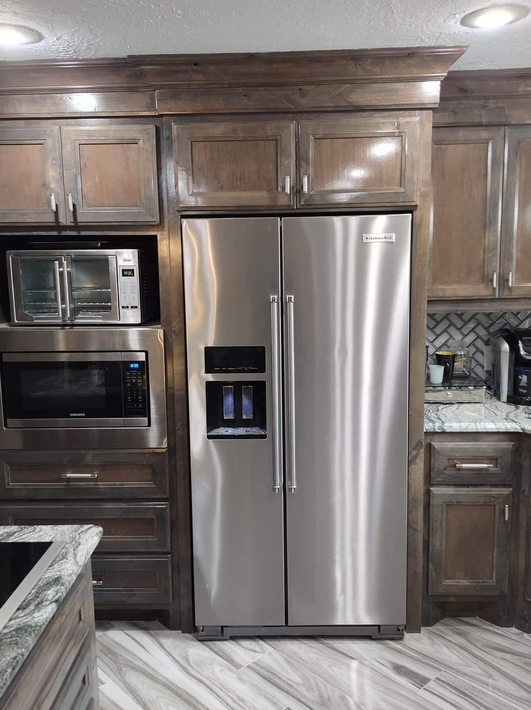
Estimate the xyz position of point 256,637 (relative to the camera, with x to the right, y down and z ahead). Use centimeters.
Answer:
(-4, 127, 261)

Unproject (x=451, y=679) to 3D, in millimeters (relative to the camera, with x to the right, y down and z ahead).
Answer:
(742, 1298, 2320)

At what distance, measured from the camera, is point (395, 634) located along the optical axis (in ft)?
8.44

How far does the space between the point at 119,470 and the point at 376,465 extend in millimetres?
1114

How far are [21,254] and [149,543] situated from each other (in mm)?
1360

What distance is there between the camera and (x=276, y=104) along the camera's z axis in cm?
226

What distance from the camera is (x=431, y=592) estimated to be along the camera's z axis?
262cm

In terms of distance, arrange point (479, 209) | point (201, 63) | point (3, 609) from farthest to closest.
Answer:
point (479, 209) → point (201, 63) → point (3, 609)

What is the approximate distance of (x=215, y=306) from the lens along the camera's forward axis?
7.74 feet

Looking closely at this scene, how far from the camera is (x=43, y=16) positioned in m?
1.81

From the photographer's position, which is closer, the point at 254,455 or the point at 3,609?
the point at 3,609

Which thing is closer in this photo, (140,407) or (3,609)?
(3,609)

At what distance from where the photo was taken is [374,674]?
2.35 m

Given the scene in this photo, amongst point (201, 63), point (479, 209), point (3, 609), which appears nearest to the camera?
point (3, 609)

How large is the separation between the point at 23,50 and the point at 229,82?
763mm

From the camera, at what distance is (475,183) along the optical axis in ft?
8.47

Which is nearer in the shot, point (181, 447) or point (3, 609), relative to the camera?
point (3, 609)

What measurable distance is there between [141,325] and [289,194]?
83 centimetres

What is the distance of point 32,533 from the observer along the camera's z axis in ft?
4.96

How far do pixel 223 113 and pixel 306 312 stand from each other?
2.81 ft

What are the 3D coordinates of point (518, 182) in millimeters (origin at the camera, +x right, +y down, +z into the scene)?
(1142, -778, 2577)

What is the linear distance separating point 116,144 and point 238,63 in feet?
1.91

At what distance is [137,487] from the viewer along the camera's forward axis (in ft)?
8.34
